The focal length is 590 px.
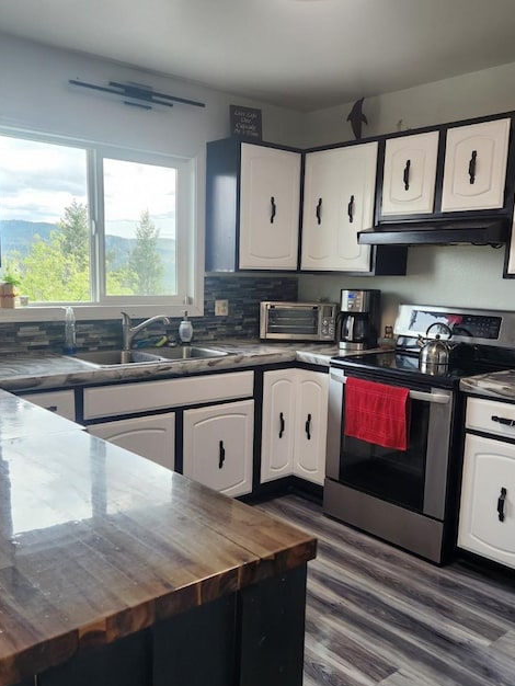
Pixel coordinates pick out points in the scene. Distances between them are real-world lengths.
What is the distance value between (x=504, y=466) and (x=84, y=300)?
7.49 ft

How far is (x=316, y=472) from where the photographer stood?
3.34 metres

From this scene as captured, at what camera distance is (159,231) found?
3.58 meters

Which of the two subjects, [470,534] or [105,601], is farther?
[470,534]

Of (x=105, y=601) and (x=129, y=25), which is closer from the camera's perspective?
(x=105, y=601)

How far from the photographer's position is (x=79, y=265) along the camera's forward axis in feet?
10.7

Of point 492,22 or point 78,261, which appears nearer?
point 492,22

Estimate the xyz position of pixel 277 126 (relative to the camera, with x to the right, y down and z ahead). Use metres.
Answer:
(0.14, -1.45, 4.01)

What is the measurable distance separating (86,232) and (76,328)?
531 mm

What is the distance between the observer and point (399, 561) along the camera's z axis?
273cm

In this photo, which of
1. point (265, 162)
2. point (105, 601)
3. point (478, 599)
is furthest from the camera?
point (265, 162)

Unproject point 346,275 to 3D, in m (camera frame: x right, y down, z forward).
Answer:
(0.56, -0.42, 3.69)

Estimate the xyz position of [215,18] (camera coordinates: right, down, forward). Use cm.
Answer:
(-18, -138, 257)

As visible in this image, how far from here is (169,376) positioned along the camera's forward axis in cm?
285

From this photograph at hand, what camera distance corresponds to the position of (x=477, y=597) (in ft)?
7.98

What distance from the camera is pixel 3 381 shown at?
2291 mm

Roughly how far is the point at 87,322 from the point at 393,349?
177 centimetres

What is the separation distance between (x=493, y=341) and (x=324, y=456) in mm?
1076

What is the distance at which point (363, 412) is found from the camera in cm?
293

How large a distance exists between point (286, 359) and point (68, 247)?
134 centimetres

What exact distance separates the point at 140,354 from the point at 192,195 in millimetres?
1068

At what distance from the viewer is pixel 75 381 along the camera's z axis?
2504 mm

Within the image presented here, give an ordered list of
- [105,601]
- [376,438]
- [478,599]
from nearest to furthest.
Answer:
[105,601]
[478,599]
[376,438]
